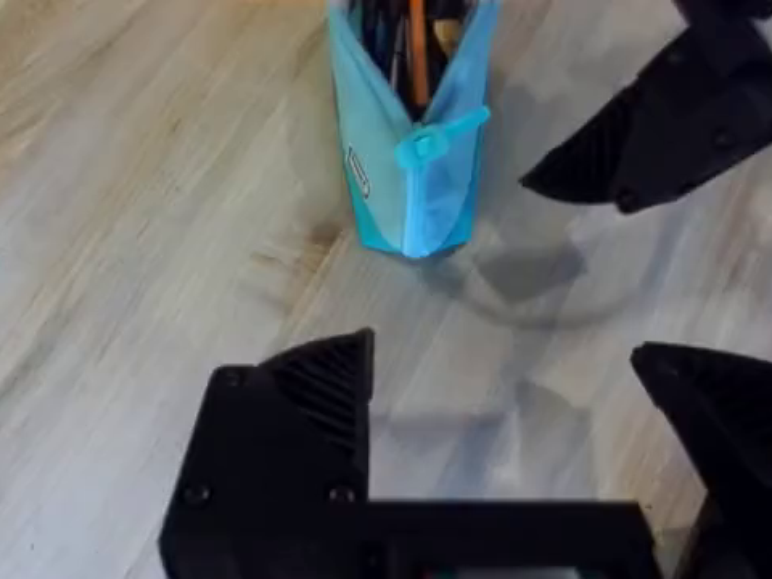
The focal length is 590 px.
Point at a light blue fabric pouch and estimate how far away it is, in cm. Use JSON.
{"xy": [407, 160], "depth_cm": 32.0}
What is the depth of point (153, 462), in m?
0.371
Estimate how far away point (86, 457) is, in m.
0.371
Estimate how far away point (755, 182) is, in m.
0.421
